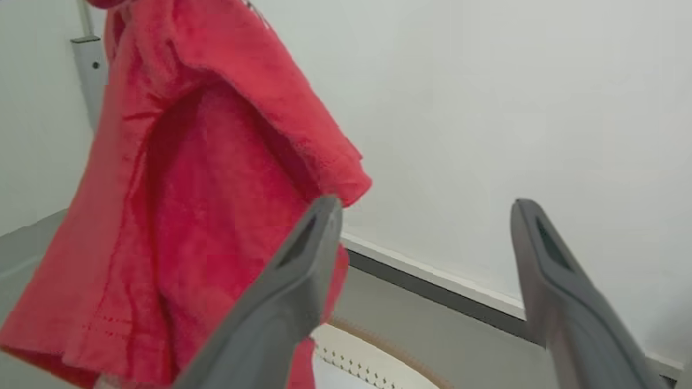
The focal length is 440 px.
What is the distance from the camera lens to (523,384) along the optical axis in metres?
0.63

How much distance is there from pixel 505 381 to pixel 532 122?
15.80 inches

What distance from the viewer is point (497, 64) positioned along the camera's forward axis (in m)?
0.54

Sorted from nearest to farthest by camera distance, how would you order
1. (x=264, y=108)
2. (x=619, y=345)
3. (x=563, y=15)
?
1. (x=619, y=345)
2. (x=264, y=108)
3. (x=563, y=15)

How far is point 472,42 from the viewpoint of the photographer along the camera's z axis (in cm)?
55.3

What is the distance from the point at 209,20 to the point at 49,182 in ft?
2.71

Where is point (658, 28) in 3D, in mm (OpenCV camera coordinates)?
(346, -187, 415)

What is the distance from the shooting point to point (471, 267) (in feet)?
2.32

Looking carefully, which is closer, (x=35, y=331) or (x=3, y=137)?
(x=35, y=331)

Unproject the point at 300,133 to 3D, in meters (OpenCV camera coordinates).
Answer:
(-0.016, -0.022, 0.157)

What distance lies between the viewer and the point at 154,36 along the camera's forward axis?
0.538 feet

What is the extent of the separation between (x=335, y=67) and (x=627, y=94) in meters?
0.44

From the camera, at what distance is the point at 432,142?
0.65m

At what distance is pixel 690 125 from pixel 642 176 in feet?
0.28

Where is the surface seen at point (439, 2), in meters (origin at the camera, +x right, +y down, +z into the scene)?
(0.123, -0.260, 0.558)

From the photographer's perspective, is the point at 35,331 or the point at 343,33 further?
the point at 343,33

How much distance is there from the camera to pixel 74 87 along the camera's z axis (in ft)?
2.72

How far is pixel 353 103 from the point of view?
712 mm

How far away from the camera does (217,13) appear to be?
162 mm

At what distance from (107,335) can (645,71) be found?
1.783 ft

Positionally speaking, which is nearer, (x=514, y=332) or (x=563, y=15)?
(x=563, y=15)

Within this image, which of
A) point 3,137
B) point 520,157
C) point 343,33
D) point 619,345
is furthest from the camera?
point 3,137

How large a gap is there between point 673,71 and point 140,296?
1.768 feet
